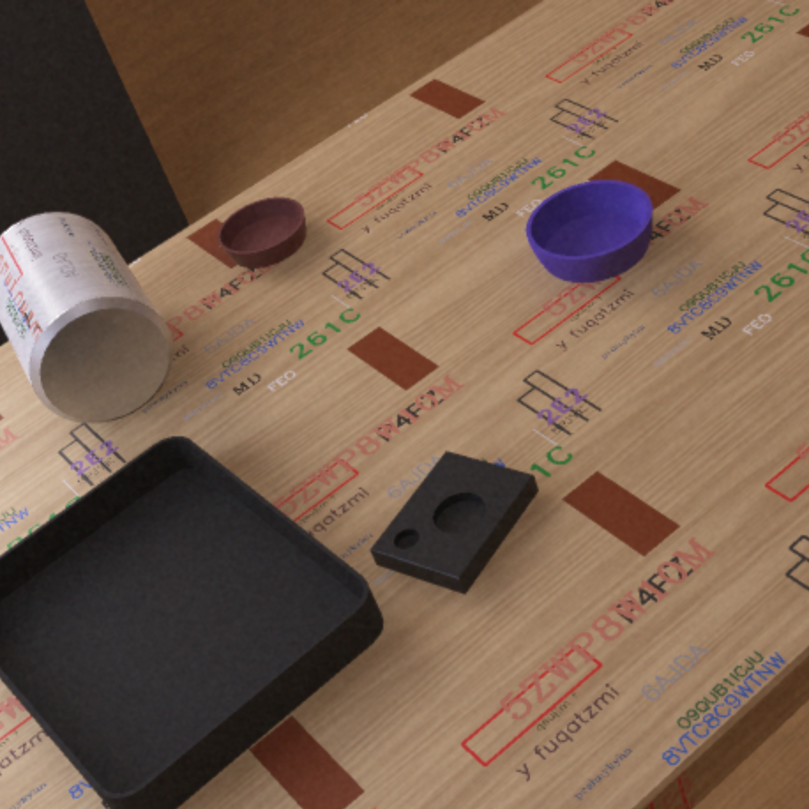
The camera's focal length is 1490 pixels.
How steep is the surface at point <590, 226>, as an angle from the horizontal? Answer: 0°
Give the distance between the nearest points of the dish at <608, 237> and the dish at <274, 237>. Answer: 143 millimeters
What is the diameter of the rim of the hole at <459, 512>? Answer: 24 millimeters
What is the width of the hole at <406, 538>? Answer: 12 millimeters
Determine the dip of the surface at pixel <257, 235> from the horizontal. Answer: 0°
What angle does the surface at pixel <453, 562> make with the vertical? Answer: 90°
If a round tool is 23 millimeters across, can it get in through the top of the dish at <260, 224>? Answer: yes
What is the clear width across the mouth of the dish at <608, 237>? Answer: 62 millimeters
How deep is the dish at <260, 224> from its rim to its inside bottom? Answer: 10 millimeters
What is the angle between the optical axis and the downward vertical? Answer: 50°
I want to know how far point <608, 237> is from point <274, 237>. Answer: 204 millimeters
